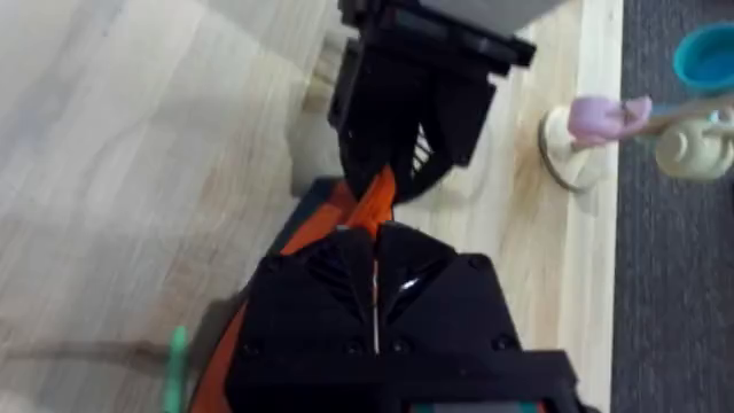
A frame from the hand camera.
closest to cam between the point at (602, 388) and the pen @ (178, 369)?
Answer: the pen @ (178, 369)
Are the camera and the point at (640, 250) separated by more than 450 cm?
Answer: no
